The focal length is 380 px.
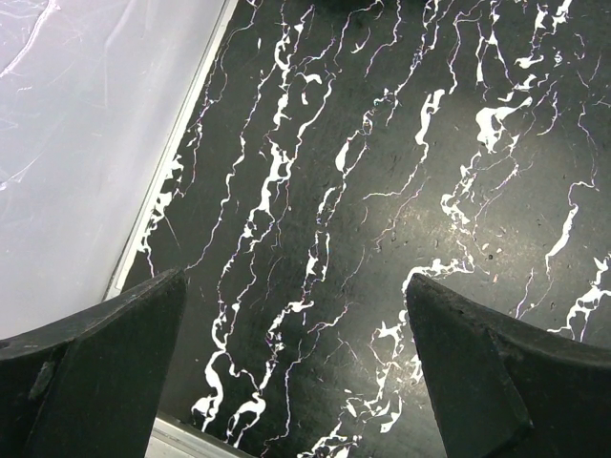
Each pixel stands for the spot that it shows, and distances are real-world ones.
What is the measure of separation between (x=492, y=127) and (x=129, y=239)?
352 millimetres

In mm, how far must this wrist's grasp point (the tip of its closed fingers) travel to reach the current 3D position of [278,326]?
201

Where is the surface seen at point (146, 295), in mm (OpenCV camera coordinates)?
(-46, 19, 113)

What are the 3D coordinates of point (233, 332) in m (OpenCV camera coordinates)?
(-0.060, 0.093, 0.343)

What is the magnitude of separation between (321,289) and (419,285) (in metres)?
0.205

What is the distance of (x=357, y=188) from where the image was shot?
0.333 meters

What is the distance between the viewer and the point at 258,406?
1.109 feet

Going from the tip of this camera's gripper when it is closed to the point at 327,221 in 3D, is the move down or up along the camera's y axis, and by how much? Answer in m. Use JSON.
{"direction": "up", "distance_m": 0.028}

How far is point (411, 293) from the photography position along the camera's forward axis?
0.142 metres

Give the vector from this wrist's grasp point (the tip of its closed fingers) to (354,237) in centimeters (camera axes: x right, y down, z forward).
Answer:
(5.1, -1.4, 18.3)

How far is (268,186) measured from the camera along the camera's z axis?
34.3 cm

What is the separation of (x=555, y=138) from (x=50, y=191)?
0.408m

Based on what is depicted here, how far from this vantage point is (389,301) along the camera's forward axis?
32.7 centimetres

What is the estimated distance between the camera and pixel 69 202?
0.299 m

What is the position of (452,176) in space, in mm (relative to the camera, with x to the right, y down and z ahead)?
(133, -48, 324)

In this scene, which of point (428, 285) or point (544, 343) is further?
point (428, 285)

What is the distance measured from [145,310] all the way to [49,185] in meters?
0.220

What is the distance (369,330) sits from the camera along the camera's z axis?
1.076ft

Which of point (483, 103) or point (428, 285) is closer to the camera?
point (428, 285)

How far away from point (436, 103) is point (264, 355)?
272 mm

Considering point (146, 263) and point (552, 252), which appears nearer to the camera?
point (552, 252)

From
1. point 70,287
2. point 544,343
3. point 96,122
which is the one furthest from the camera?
point 70,287

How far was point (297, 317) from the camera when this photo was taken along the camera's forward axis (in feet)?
1.103

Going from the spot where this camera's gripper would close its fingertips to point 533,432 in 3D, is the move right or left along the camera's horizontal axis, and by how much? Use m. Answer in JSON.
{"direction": "right", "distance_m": 0.046}

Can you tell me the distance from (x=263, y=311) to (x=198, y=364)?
80 millimetres

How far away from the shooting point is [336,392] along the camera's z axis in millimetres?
330

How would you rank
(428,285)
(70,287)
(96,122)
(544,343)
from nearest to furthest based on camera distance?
1. (544,343)
2. (428,285)
3. (96,122)
4. (70,287)
